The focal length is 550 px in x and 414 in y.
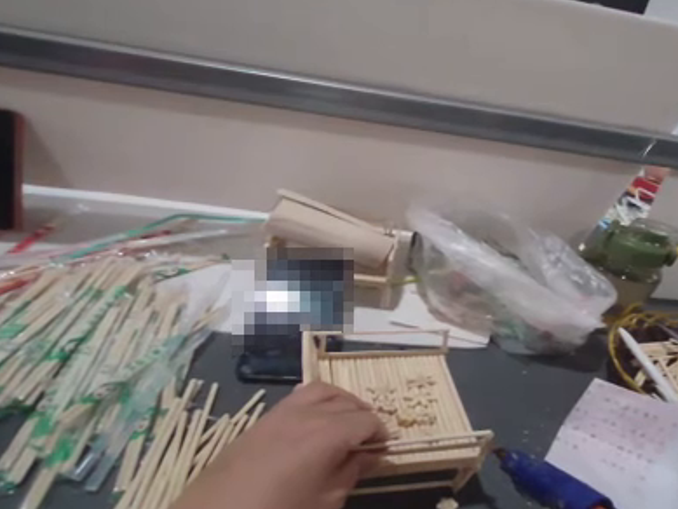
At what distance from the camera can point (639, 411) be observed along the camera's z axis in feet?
1.344

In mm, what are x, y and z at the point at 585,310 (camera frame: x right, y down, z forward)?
(238, 72, 498)

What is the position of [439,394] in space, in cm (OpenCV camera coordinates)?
(7.6, 14.3, 41.2)

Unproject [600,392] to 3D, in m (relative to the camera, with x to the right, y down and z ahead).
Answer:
(0.217, 0.154, 0.423)

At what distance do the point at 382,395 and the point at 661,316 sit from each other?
0.362 meters

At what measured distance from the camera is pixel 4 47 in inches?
21.08

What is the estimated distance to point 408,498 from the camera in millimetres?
379

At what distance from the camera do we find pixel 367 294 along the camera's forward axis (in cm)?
59.9

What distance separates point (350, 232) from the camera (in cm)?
56.2

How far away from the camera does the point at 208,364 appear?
0.515 meters

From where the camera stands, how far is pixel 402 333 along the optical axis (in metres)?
0.552

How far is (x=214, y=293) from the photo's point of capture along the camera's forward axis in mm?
605

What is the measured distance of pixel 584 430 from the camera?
43.6 centimetres
